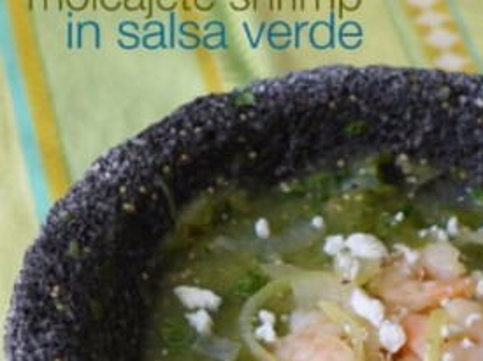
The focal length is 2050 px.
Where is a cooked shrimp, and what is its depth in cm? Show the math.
Pixel: (417, 291)
Edges: (369, 288), (473, 291)
Size in pixels = √((473 - 369)² + (291 - 288)²) = 104 px
True size ≈ 3.2 cm
Distance = focal length × true size / size in pixels = 2050 × 3.2 / 104 = 63.1 cm
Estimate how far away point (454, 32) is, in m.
0.886
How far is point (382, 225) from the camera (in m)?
0.670
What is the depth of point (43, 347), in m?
0.586
